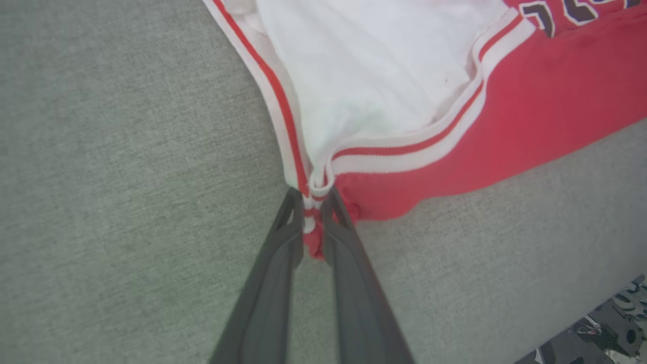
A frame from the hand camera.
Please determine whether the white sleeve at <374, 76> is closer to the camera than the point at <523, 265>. yes
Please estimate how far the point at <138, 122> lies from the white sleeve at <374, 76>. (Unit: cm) 11.5
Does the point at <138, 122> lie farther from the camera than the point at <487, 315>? no
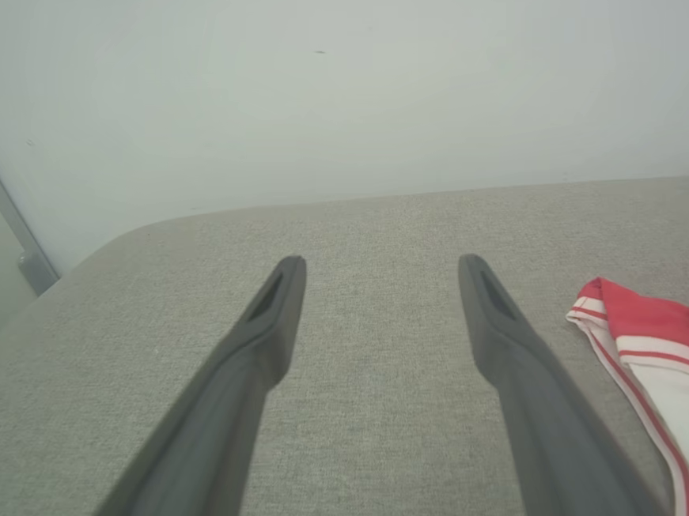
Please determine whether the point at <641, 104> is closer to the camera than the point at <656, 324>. no
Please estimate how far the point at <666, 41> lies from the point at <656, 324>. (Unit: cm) 52.4
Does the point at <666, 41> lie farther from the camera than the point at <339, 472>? yes
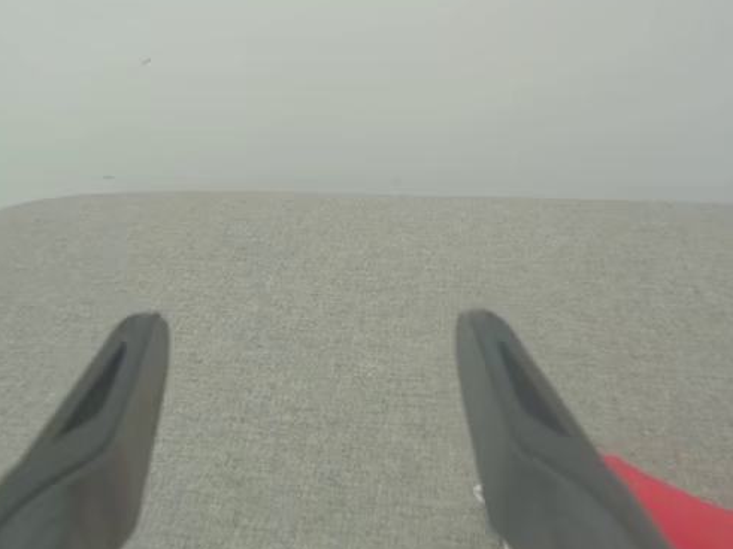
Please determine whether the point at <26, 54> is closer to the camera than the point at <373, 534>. no
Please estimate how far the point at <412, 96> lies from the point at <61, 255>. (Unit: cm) 32.0
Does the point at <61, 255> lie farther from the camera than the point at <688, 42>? no
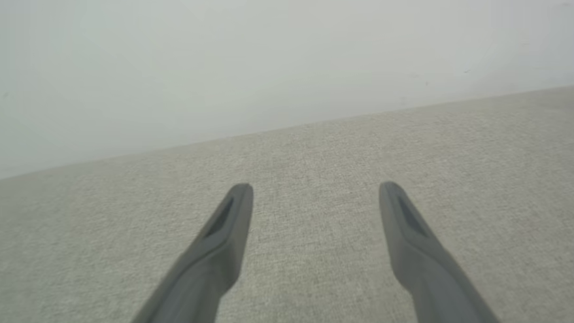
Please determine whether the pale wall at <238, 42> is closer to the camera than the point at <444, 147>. no
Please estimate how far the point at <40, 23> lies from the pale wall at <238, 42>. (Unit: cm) 25.0
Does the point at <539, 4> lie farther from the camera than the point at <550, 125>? yes
